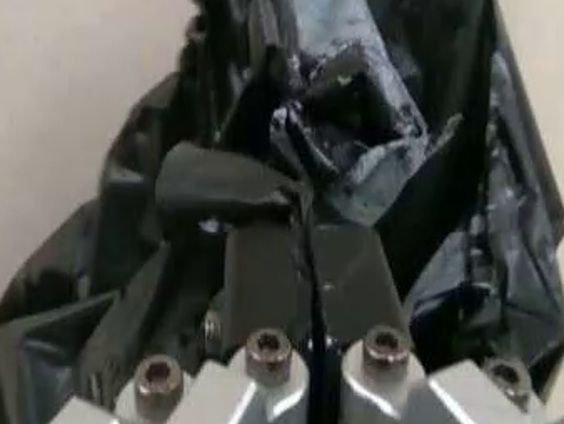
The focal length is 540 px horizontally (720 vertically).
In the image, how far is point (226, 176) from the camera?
135mm

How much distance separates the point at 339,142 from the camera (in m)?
0.146

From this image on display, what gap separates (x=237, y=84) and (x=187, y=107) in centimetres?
2.3

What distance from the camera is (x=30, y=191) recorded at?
29.6 centimetres

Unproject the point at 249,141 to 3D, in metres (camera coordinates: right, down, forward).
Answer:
(-0.009, -0.015, 0.152)

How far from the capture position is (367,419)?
0.296 feet

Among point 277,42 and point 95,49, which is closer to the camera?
point 277,42

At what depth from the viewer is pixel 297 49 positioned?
0.489 feet

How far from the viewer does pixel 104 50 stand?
0.280 m

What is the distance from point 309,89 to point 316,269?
4.7 cm

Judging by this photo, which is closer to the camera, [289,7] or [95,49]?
[289,7]

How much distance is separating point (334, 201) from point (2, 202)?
8.95 inches

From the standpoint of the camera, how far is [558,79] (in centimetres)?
37.4

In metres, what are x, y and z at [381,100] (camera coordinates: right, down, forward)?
(0.026, -0.022, 0.145)

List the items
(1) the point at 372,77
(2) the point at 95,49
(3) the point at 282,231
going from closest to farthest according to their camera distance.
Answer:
(3) the point at 282,231 → (1) the point at 372,77 → (2) the point at 95,49

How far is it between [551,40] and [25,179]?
0.332 meters

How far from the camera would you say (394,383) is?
0.299 ft
